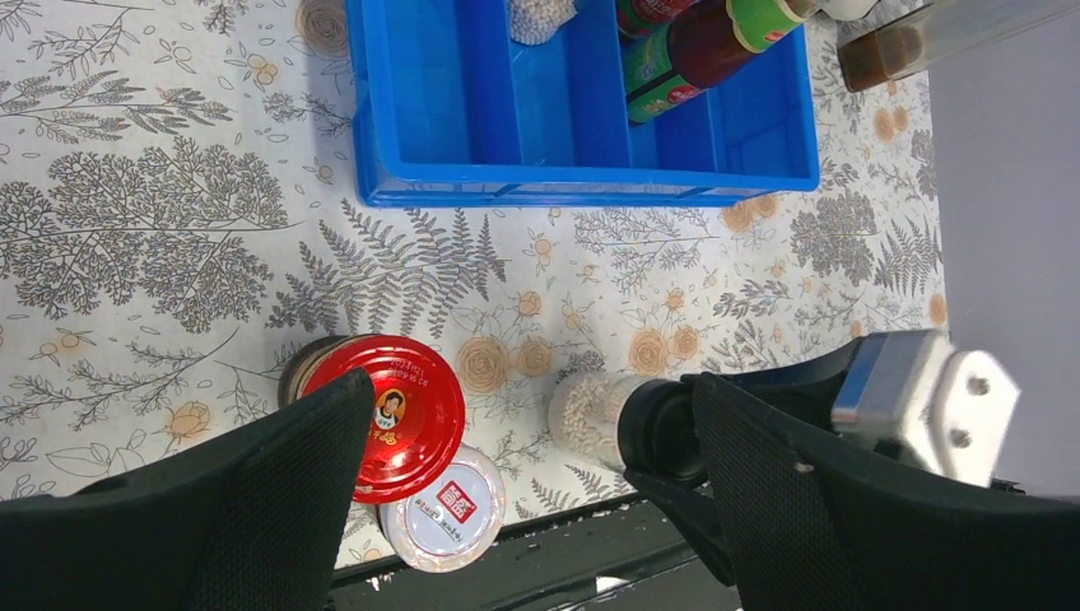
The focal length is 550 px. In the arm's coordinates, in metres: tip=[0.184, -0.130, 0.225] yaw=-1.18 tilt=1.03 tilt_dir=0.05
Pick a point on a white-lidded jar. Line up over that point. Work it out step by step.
White-lidded jar: pixel (440, 525)
Going straight down, the gripper lands at: (437, 370)
Offset right in the picture ≈ 0.015 m
Offset up in the picture ≈ -0.076 m
Picture right, in the arm's axes = (cos(yaw), sin(yaw)) = (cos(-1.18), sin(-1.18)) = (0.381, -0.925)
Picture up, in the arm's axes = (-sin(yaw), cos(yaw)) = (0.925, 0.381)
Move = offset right * picture right + offset up * picture up = 0.015 * (0.381, -0.925) + (-0.076) * (0.925, 0.381) = (-0.065, -0.043) m
Target = tip + move = (0.184, -0.130) + (-0.065, -0.043) = (0.119, -0.173) m
Length of the move = sqrt((-0.065)^2 + (-0.043)^2) = 0.078 m
Lined up to begin with (within 0.02 m)? 0.078 >= 0.02, so no
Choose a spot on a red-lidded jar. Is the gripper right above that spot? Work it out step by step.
Red-lidded jar: pixel (418, 420)
Going straight down, the gripper lands at: (437, 370)
Offset right in the picture ≈ -0.008 m
Offset up in the picture ≈ -0.020 m
Picture right, in the arm's axes = (cos(yaw), sin(yaw)) = (cos(-1.18), sin(-1.18)) = (0.381, -0.925)
Picture up, in the arm's axes = (-sin(yaw), cos(yaw)) = (0.925, 0.381)
Move = offset right * picture right + offset up * picture up = -0.008 * (0.381, -0.925) + (-0.020) * (0.925, 0.381) = (-0.022, 0.000) m
Target = tip + move = (0.184, -0.130) + (-0.022, 0.000) = (0.162, -0.130) m
Length of the move = sqrt((-0.022)^2 + 0.000^2) = 0.022 m
Lined up (within 0.02 m)? 0.022 >= 0.02, so no
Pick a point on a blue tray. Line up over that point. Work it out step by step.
Blue tray: pixel (493, 126)
Going straight down, the gripper lands at: (437, 370)
Offset right in the picture ≈ 0.067 m
Offset up in the picture ≈ 0.153 m
Picture right, in the arm's axes = (cos(yaw), sin(yaw)) = (cos(-1.18), sin(-1.18)) = (0.381, -0.925)
Picture up, in the arm's axes = (-sin(yaw), cos(yaw)) = (0.925, 0.381)
Move = offset right * picture right + offset up * picture up = 0.067 * (0.381, -0.925) + 0.153 * (0.925, 0.381) = (0.167, -0.004) m
Target = tip + move = (0.184, -0.130) + (0.167, -0.004) = (0.351, -0.134) m
Length of the move = sqrt(0.167^2 + (-0.004)^2) = 0.167 m
Lined up to begin with (within 0.02 m)? 0.167 >= 0.02, so no
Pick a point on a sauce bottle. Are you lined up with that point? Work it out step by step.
Sauce bottle: pixel (721, 32)
Going straight down, the gripper lands at: (437, 370)
Offset right in the picture ≈ 0.175 m
Offset up in the picture ≈ 0.198 m
Picture right, in the arm's axes = (cos(yaw), sin(yaw)) = (cos(-1.18), sin(-1.18)) = (0.381, -0.925)
Picture up, in the arm's axes = (-sin(yaw), cos(yaw)) = (0.925, 0.381)
Move = offset right * picture right + offset up * picture up = 0.175 * (0.381, -0.925) + 0.198 * (0.925, 0.381) = (0.250, -0.086) m
Target = tip + move = (0.184, -0.130) + (0.250, -0.086) = (0.434, -0.216) m
Length of the move = sqrt(0.250^2 + (-0.086)^2) = 0.264 m
Lined up (within 0.02 m)? 0.264 >= 0.02, so no
